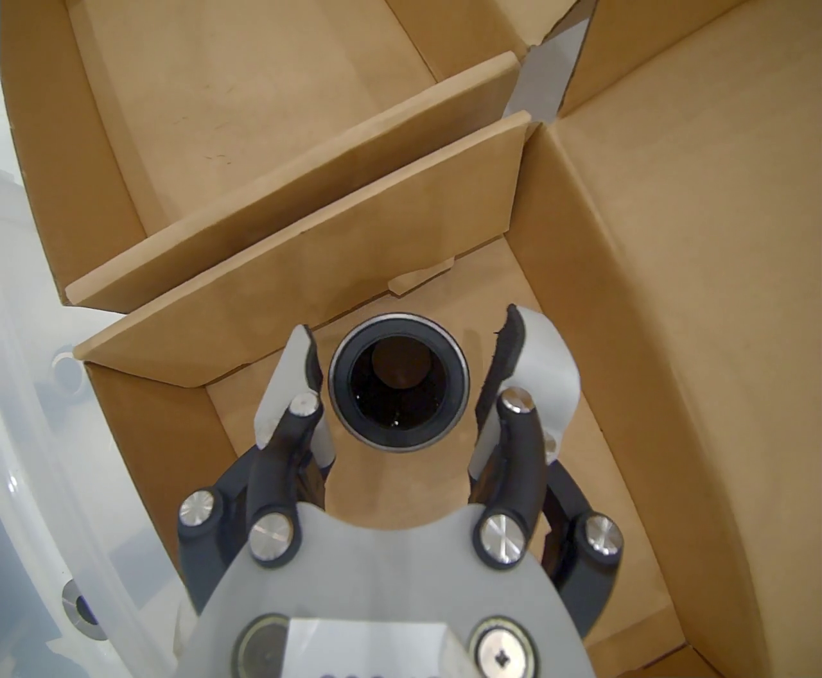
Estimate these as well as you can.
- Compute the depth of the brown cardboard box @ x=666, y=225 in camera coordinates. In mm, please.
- Approx. 93 mm.
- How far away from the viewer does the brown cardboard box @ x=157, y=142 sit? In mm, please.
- Approx. 185 mm.
